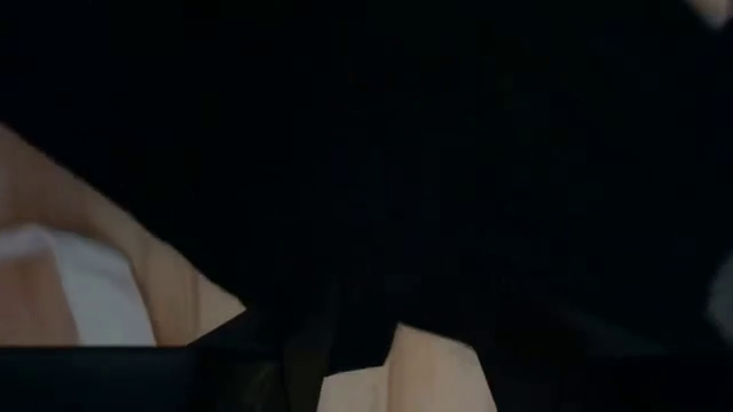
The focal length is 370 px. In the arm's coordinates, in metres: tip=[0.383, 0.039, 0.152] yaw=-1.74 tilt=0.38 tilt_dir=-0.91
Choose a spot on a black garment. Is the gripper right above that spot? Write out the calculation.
Black garment: at (458, 172)
Where the gripper would land: (328, 222)
Offset right in the picture: about 0.098 m
Offset up in the picture: about 0.035 m
Picture right, in the arm's axes = (cos(yaw), sin(yaw)) = (cos(-1.74), sin(-1.74)) = (-0.168, -0.986)
Picture up, in the arm's axes = (-sin(yaw), cos(yaw)) = (0.986, -0.168)
Move = offset right * picture right + offset up * picture up = 0.098 * (-0.168, -0.986) + 0.035 * (0.986, -0.168) = (0.018, -0.103) m
New position = tip + move = (0.383, 0.039) + (0.018, -0.103) = (0.401, -0.064) m
Distance to move = sqrt(0.018^2 + (-0.103)^2) = 0.105 m
Lined up (within 0.02 m)? 0.105 >= 0.02, so no
